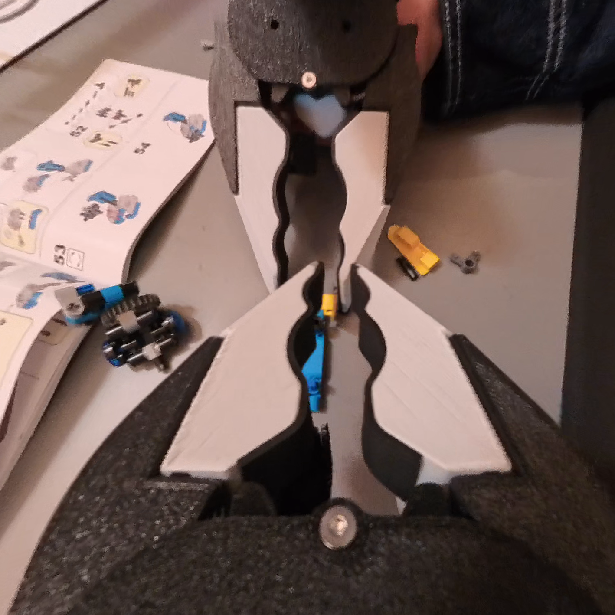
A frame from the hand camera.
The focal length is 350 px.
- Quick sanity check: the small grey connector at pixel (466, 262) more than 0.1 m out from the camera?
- Yes.
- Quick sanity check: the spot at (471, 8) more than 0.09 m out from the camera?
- Yes.
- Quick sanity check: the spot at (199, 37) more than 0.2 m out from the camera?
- Yes.
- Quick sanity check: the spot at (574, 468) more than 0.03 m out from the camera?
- Yes.
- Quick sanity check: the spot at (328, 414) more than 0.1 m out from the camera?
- Yes.
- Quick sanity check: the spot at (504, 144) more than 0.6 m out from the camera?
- No.
